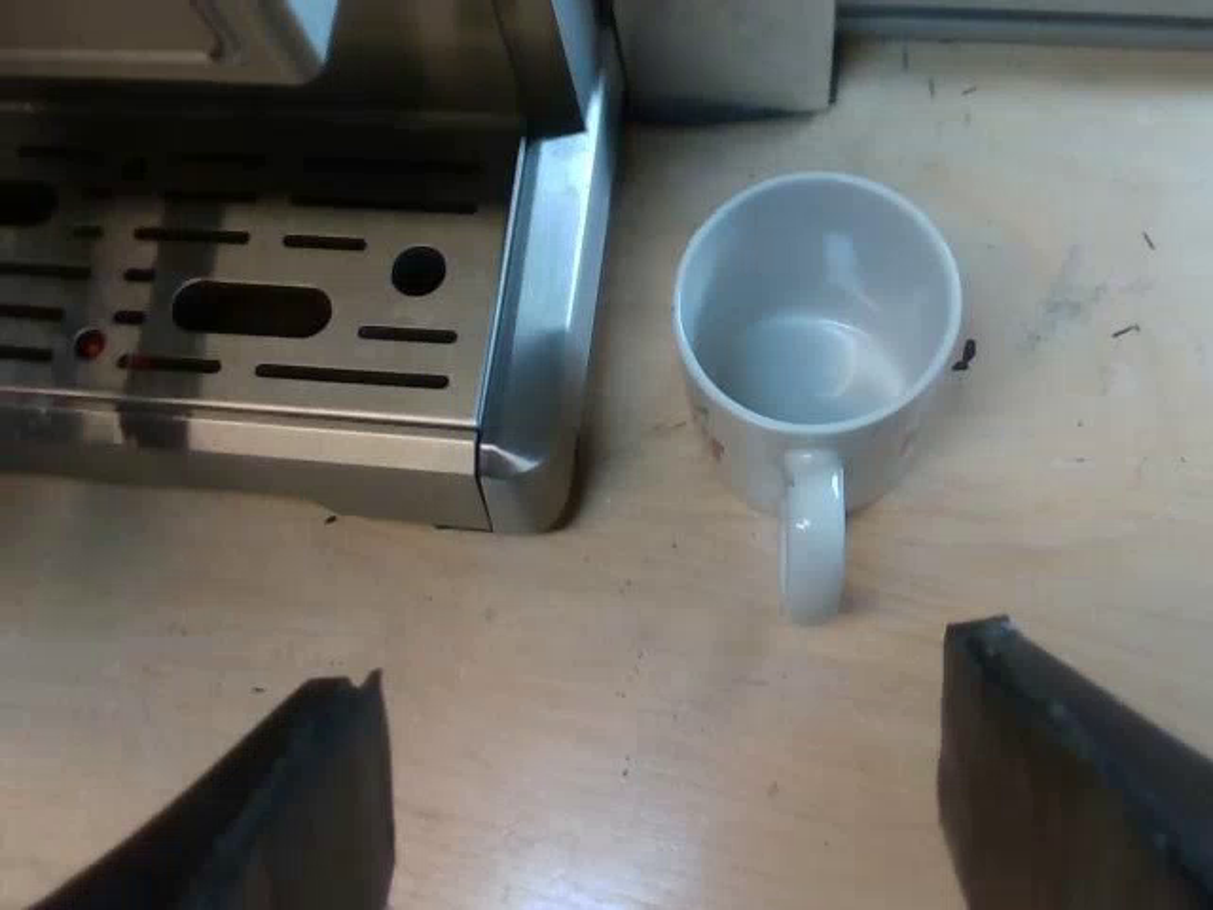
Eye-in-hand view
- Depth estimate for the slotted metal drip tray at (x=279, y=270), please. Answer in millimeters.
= 397
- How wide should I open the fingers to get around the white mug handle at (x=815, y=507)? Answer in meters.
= 0.017
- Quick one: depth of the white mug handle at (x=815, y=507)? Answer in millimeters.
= 324
